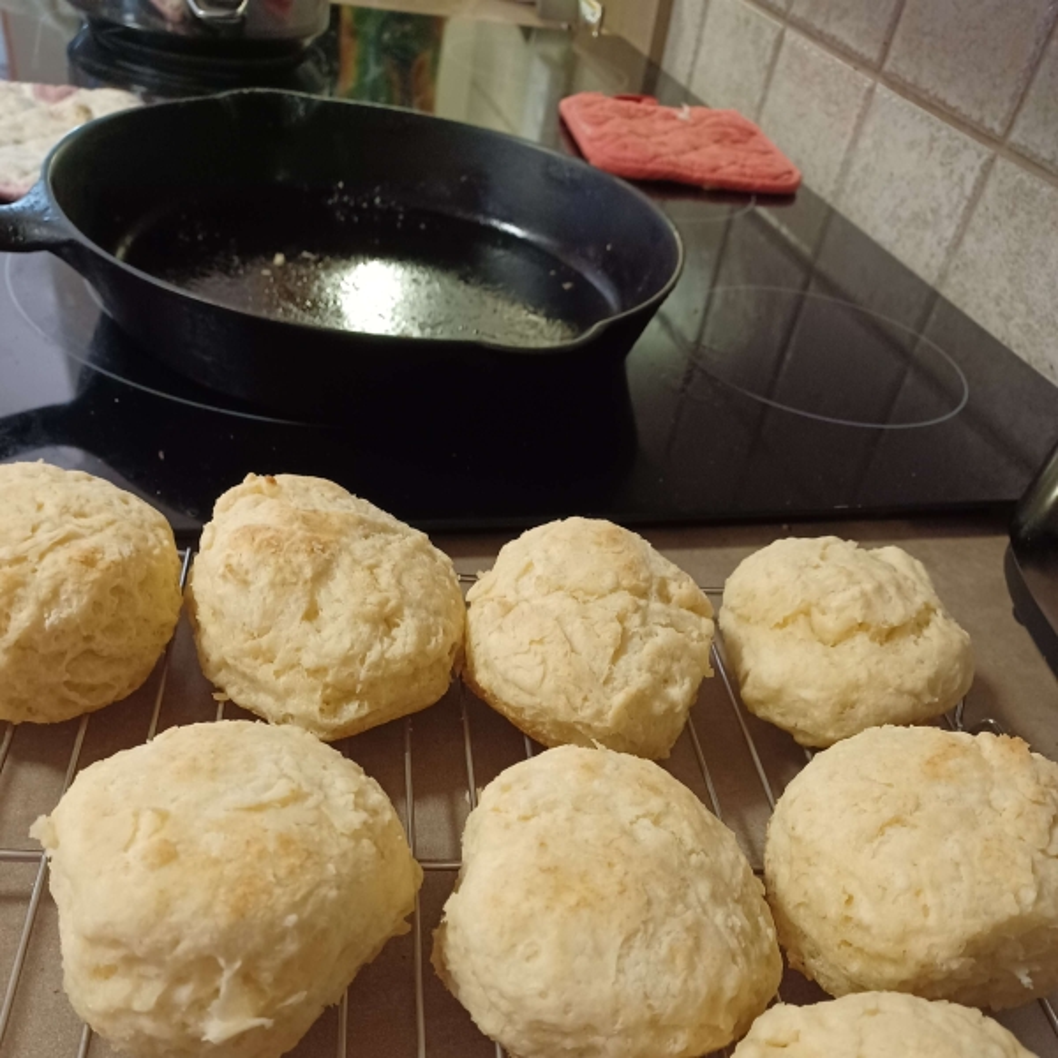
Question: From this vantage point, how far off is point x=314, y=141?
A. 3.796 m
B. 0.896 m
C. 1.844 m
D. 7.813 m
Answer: B

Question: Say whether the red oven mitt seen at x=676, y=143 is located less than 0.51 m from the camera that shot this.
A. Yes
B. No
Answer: B

